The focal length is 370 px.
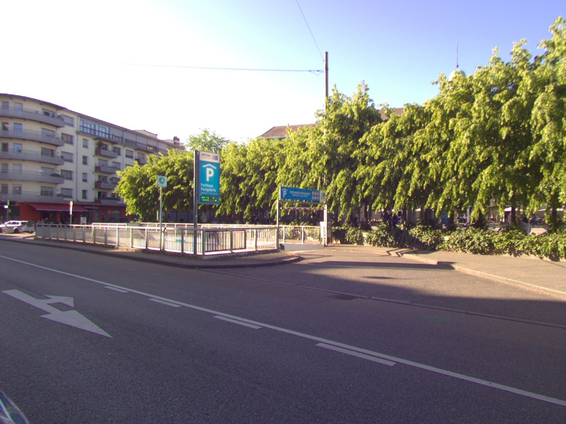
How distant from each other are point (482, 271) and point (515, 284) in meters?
1.47

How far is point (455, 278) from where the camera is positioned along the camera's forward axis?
975 centimetres

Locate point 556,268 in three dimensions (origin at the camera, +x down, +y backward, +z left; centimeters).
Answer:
(156, -1046, -782)

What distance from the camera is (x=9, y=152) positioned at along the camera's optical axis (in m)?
52.4

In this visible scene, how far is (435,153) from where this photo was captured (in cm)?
1498

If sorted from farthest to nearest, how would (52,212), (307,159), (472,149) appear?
(52,212) → (307,159) → (472,149)

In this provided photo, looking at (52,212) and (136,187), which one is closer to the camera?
(136,187)

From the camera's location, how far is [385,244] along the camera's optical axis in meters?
18.0

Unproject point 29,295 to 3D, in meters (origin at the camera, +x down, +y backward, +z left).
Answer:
(1.58, -7.34, 4.92)

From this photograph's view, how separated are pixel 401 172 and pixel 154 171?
2496cm

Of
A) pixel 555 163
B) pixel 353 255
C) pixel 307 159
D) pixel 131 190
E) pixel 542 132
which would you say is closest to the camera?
pixel 542 132

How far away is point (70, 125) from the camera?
199 ft

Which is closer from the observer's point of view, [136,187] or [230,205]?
[230,205]

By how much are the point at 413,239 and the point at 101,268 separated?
12583 mm

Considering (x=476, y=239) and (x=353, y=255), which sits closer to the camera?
(x=476, y=239)

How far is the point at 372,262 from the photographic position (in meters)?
13.0

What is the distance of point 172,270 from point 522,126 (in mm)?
12758

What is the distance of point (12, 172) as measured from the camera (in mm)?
52594

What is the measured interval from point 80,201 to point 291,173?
5107cm

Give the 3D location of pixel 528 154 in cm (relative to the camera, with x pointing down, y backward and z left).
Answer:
(-184, -1202, -806)

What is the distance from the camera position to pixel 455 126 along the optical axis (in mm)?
13823

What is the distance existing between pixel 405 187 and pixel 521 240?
489 cm

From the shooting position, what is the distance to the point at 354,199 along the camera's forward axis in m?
18.7
